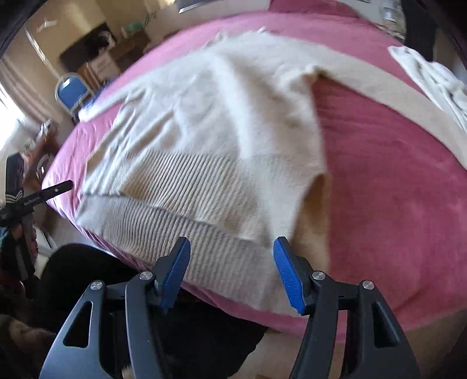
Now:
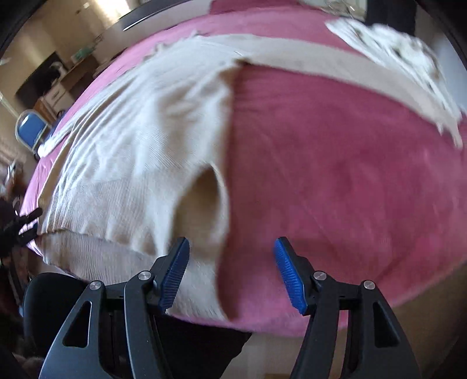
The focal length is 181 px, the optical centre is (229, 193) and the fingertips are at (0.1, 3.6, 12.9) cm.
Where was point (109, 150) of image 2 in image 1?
[196, 122]
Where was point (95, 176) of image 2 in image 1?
[178, 146]
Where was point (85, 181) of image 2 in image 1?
[161, 149]
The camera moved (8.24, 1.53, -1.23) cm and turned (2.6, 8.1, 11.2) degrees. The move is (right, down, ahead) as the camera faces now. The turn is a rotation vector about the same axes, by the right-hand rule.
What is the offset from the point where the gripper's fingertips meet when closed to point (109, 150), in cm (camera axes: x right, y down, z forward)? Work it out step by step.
Match in image 1: (196, 122)
Lens distortion: too large to triangulate
Depth by eye ~ 23.6 cm
Right of the camera ~ -19.1 cm
Down from the camera ~ -6.8 cm
Offset = (right, down, depth) - fingertips = (-19.1, -6.8, 23.6) - (0.1, 3.6, 12.9) = (-19.2, -10.4, 10.7) cm
If I closed now, would that point be between the fingertips? no
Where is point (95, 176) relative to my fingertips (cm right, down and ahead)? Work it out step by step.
Match in image 1: (178, 146)
Lens distortion: too large to triangulate
Depth by eye ~ 21.9 cm
Right of the camera ~ -20.4 cm
Down from the camera ~ -2.6 cm
Offset = (right, down, depth) - fingertips = (-20.4, -2.6, 21.9) - (0.1, 3.6, 12.9) = (-20.5, -6.2, 9.0) cm
If I closed now, would that point be between the fingertips? no
